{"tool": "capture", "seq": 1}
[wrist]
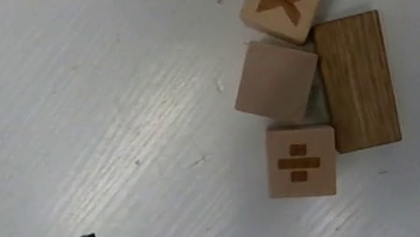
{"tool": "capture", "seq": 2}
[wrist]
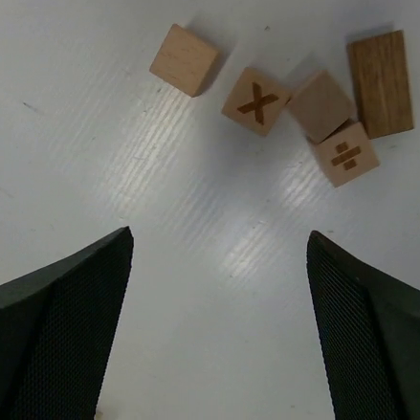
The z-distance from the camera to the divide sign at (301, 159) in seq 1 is 0.24 m.
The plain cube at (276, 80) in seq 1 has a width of 0.03 m.
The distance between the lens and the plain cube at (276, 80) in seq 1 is 0.24 m.
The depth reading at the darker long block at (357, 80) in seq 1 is 0.25 m.
